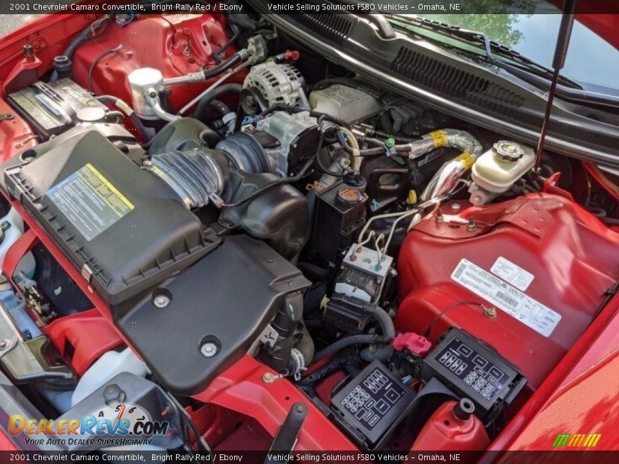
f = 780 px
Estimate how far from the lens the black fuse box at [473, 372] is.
approx. 140 centimetres
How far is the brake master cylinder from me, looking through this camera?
approx. 171 centimetres
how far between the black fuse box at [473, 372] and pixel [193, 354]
approx. 50 centimetres
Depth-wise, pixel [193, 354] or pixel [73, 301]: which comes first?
pixel [193, 354]
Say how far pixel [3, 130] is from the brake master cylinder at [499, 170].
approx. 117 centimetres
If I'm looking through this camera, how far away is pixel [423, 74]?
approx. 183 centimetres
